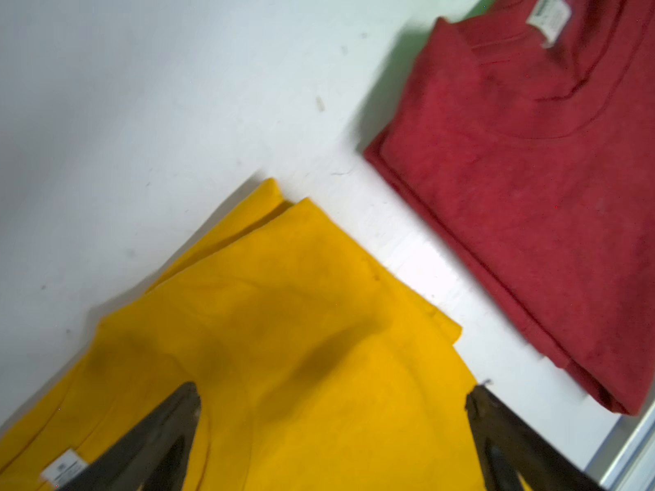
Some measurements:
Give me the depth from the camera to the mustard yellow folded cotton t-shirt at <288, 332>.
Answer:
Around 13.7 centimeters.
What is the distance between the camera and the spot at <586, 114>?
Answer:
Around 15.3 centimeters.
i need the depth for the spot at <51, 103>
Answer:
Around 12.6 centimeters.
